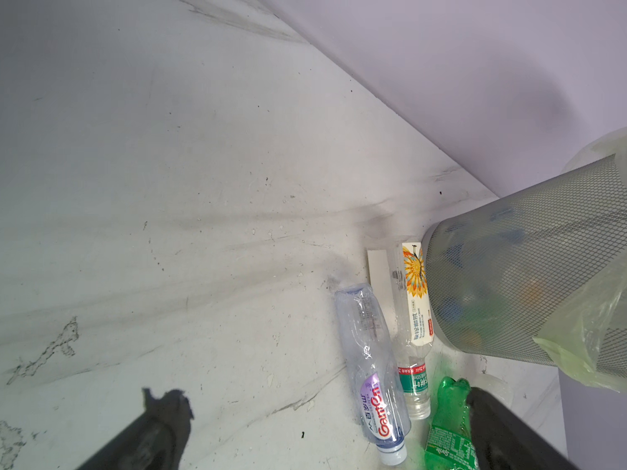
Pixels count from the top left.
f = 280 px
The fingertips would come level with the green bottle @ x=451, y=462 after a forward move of thirteen centimetres.
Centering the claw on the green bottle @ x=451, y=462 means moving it fourteen centimetres to the right and twenty-eight centimetres down.
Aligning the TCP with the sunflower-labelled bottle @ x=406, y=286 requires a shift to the right.
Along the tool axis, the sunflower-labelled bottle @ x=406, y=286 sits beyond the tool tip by twenty-one centimetres.
